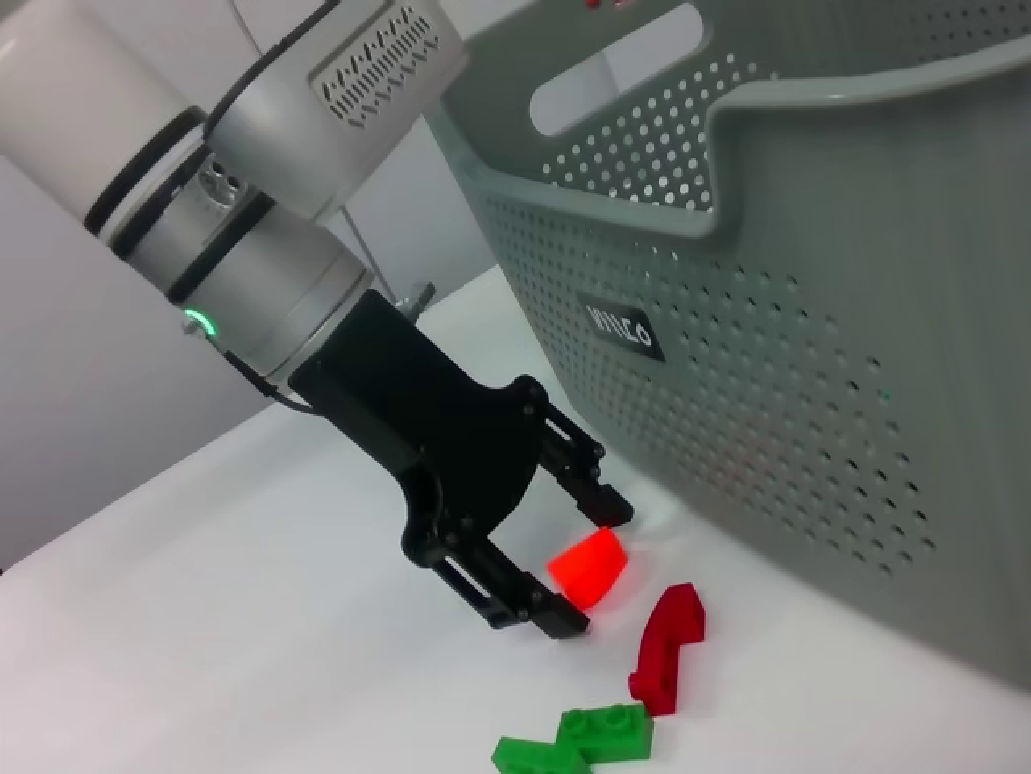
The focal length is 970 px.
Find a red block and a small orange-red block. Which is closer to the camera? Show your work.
Red block: pixel (664, 647), depth ≈ 35.2 cm
Small orange-red block: pixel (588, 568), depth ≈ 40.3 cm
Comparison: 35.2 < 40.3
Answer: red block
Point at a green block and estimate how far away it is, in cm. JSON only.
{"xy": [579, 740], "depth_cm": 33.7}
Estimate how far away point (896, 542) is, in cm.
28.9
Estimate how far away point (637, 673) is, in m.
0.345
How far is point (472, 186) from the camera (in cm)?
41.1
